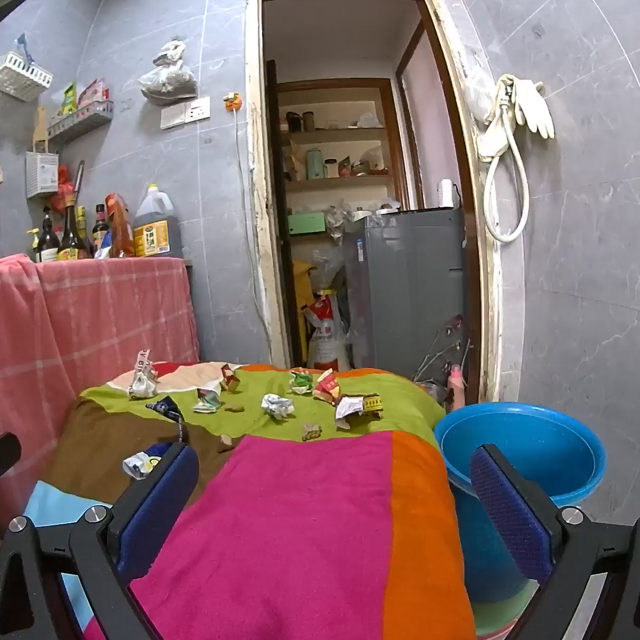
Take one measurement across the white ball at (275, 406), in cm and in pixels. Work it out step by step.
Real size ≈ 4.6 cm
Opposite edges: (261, 402), (293, 412)
Size in the image = √((293 − 261)² + (412 − 402)²) = 34 px
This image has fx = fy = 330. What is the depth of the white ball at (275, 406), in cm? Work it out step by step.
Distance from the camera = focal length × real size ÷ size in the image = 330 × 4.6 ÷ 34 = 44.6 cm
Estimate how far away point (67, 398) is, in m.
0.34
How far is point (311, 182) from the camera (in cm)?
201.1
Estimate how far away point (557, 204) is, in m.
0.68
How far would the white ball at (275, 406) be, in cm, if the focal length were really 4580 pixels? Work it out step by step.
Distance from the camera = focal length × real size ÷ size in the image = 4580 × 4.6 ÷ 34 = 619.6 cm
